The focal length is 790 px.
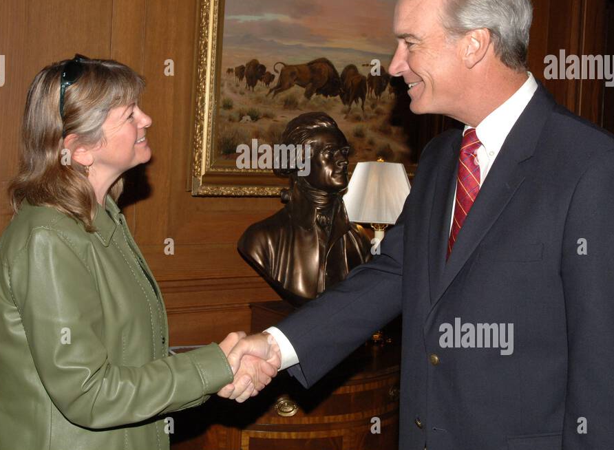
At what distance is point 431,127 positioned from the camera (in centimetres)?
498

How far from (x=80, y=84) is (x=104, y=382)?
2.83 feet

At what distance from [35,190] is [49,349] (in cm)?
47

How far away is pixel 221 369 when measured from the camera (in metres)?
2.39

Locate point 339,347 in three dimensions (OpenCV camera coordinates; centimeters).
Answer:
(12, 45, 294)

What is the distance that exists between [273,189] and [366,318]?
151cm

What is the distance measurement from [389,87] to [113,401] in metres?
3.07

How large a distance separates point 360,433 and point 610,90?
13.9 ft

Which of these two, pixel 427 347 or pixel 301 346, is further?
pixel 301 346

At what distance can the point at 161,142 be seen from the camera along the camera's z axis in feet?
12.9

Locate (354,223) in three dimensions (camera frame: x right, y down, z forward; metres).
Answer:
(0.27, -0.01, 4.45)

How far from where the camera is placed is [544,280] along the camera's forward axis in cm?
213

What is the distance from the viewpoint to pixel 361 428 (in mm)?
3657

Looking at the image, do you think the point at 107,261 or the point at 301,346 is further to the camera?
the point at 301,346

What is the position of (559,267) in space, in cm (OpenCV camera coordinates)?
(66, 11, 212)

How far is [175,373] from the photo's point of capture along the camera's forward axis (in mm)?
2304

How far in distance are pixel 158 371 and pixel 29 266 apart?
18.9 inches

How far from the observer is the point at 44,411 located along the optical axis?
7.32 feet

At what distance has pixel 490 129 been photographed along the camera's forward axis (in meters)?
2.42

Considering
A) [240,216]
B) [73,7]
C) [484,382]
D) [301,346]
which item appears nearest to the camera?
[484,382]

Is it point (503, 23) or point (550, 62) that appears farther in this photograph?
point (550, 62)

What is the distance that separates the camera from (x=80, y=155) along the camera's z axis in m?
2.37

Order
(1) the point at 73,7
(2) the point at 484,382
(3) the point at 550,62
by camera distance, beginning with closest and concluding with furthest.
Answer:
(2) the point at 484,382
(1) the point at 73,7
(3) the point at 550,62
